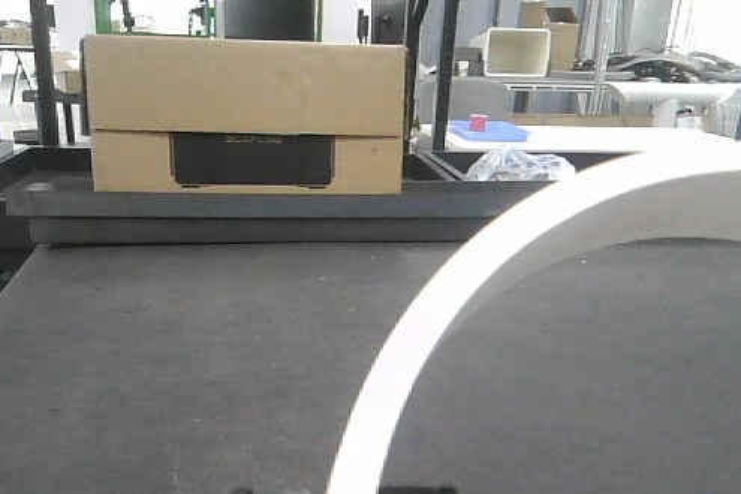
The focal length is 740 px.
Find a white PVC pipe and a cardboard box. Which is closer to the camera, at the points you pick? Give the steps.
White PVC pipe: at (467, 285), depth ≈ 12.3 cm
Cardboard box: at (243, 113), depth ≈ 105.7 cm
Depths: 12.3 < 105.7
Closer to the camera: white PVC pipe
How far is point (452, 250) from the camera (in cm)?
110.7
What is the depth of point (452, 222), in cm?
113.2
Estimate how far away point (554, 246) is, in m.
0.141
